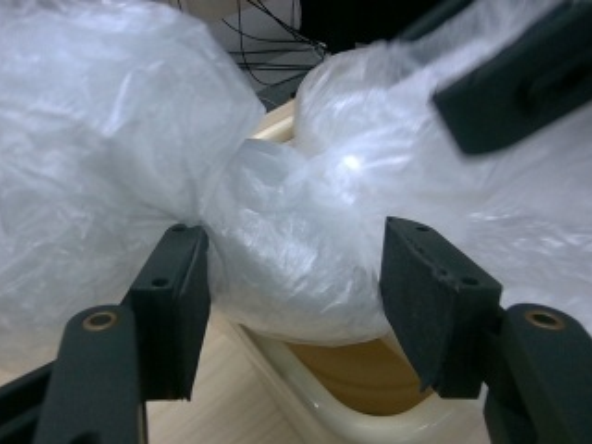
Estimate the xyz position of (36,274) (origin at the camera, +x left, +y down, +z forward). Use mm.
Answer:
(68, 14, 99)

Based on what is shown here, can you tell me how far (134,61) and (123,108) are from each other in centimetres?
1.6

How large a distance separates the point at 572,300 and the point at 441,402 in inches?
2.91

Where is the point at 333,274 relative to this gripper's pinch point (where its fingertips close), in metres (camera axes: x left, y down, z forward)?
(-0.009, 0.007, 0.000)

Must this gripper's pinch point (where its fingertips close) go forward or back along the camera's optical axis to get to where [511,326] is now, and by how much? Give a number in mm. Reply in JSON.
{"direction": "back", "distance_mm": 47}

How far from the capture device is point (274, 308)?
11.1 cm

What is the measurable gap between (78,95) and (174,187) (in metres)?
0.034

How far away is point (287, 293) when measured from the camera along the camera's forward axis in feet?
0.353

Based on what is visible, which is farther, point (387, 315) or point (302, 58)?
point (302, 58)

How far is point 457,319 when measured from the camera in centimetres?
7.4

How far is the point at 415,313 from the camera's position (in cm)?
8.9

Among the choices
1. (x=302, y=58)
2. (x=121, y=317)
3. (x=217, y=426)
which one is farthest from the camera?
(x=302, y=58)

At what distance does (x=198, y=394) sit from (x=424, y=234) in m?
0.239

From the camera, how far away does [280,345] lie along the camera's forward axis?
0.140m

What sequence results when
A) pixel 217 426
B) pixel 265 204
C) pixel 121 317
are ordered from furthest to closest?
pixel 217 426 → pixel 265 204 → pixel 121 317

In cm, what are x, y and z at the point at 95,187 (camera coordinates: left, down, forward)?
(5.2, -0.9, 10.0)

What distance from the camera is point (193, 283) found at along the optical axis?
8.4 cm

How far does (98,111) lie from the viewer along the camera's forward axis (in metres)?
0.098

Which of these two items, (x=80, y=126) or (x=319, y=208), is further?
(x=319, y=208)

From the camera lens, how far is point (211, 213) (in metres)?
0.110

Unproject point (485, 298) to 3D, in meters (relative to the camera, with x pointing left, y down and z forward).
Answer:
(-0.033, 0.014, 0.073)

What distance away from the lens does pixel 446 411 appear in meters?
0.121

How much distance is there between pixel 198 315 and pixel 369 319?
5.4cm

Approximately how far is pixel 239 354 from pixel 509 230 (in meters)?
0.206

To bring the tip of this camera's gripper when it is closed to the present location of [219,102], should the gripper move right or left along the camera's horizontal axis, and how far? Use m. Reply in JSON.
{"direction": "left", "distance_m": 0.024}

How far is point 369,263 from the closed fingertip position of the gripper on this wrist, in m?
0.024

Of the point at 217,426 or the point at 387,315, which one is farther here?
the point at 217,426
